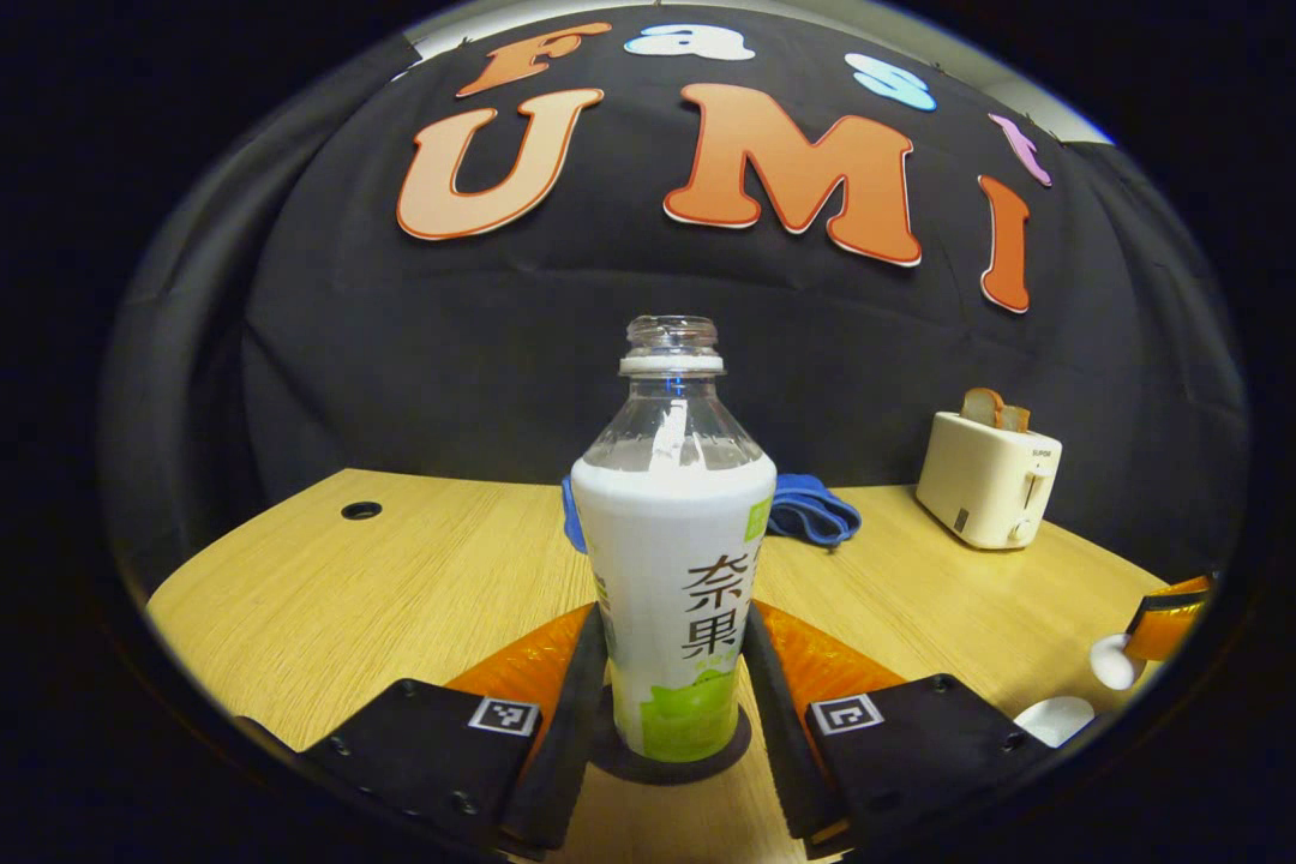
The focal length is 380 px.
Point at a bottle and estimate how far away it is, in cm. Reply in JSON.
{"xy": [673, 478], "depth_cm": 8.2}
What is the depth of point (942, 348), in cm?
46.1
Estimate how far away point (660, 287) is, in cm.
40.3
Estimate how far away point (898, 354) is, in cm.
47.0
